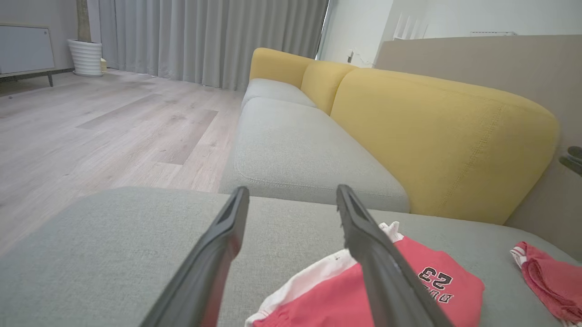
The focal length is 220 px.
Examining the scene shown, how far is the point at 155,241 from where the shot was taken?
0.292 metres

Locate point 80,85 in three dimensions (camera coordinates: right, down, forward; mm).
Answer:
(-2103, -886, 2121)

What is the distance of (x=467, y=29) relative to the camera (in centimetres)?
124.4

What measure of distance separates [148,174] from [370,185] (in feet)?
3.305

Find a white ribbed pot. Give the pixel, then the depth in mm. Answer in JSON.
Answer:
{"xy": [85, 56], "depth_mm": 2378}

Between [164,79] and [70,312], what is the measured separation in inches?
145.17

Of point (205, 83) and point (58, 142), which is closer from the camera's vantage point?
point (58, 142)

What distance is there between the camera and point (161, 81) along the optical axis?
3063 mm

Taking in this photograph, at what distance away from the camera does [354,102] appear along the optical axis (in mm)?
1258

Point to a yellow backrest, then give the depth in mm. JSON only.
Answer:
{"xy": [445, 146], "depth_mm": 643}

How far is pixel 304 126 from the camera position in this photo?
3.198 ft

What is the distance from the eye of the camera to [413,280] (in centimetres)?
6.1

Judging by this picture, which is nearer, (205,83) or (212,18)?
(212,18)

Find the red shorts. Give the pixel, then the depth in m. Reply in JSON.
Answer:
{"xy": [454, 291], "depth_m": 0.270}

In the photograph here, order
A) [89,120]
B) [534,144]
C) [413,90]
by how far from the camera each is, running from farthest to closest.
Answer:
[89,120]
[413,90]
[534,144]

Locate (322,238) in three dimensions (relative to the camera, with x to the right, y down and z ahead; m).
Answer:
(0.051, 0.104, 0.358)

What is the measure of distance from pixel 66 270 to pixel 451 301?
1.455 feet

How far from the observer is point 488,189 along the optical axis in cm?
60.9

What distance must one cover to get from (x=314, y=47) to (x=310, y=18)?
383 millimetres

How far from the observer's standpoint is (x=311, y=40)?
3.372 metres
